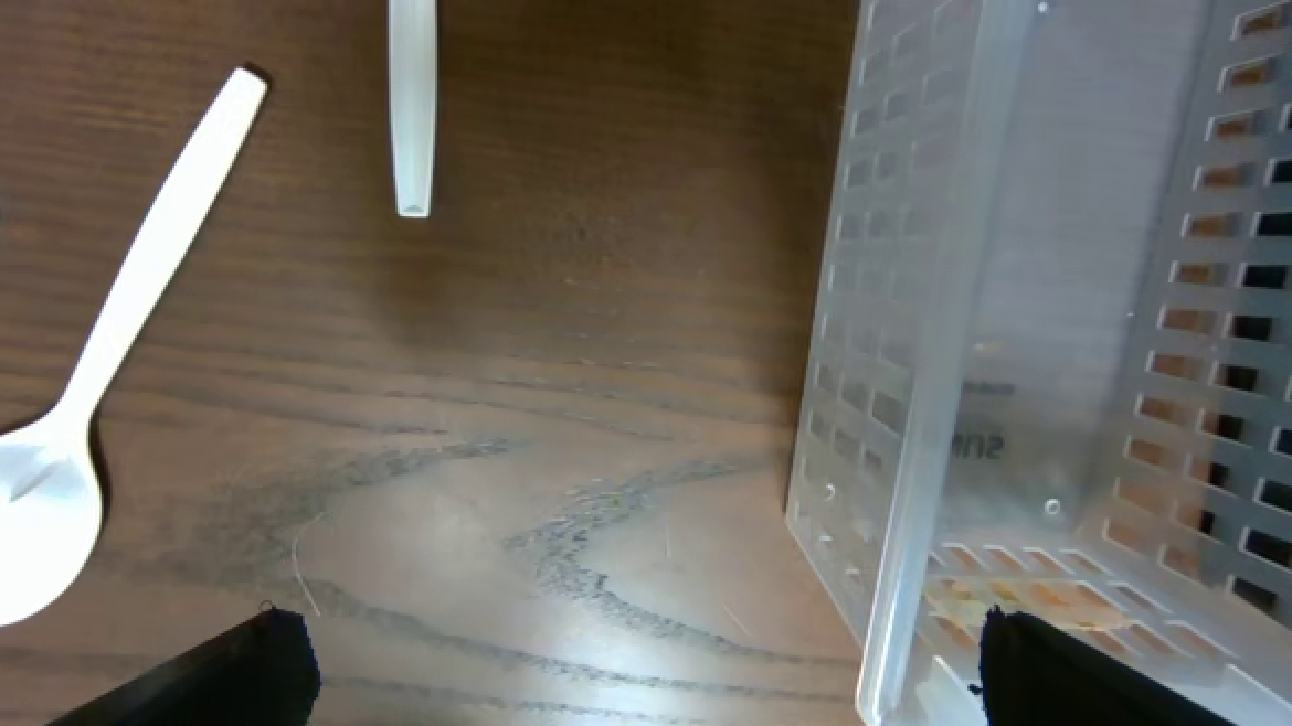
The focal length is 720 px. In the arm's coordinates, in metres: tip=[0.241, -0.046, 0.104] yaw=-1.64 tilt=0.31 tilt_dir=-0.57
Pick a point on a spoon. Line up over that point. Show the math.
Spoon: at (23, 504)
Going straight down, the gripper lands at: (576, 441)
Offset right in the image ≈ -0.145 m
Offset up in the image ≈ -0.011 m
Image right, in the arm's axes = (cos(yaw), sin(yaw)) = (cos(-1.64), sin(-1.64)) = (-0.069, -0.998)
Image up, in the arm's axes = (-sin(yaw), cos(yaw)) = (0.998, -0.069)
Move = offset right · image right + offset up · image up = -0.145 · (-0.069, -0.998) + (-0.011) · (0.998, -0.069) = (-0.001, 0.145) m
New position = tip + move = (0.241, -0.046) + (-0.001, 0.145) = (0.240, 0.099) m
Length of the move = √((-0.001)² + 0.145²) = 0.145 m
Lined up before the move (within 0.02 m)? 0.145 ≥ 0.02, so no
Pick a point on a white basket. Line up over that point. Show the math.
White basket: at (1067, 442)
Going straight down, the gripper lands at: (576, 441)
Offset right in the image ≈ 0.157 m
Offset up in the image ≈ -0.004 m
Image right, in the arm's axes = (cos(yaw), sin(yaw)) = (cos(-1.64), sin(-1.64)) = (-0.069, -0.998)
Image up, in the arm's axes = (-sin(yaw), cos(yaw)) = (0.998, -0.069)
Move = offset right · image right + offset up · image up = 0.157 · (-0.069, -0.998) + (-0.004) · (0.998, -0.069) = (-0.015, -0.156) m
New position = tip + move = (0.241, -0.046) + (-0.015, -0.156) = (0.226, -0.202) m
Length of the move = √((-0.015)² + (-0.156)²) = 0.157 m
Lined up before the move (within 0.02 m)? 0.157 ≥ 0.02, so no
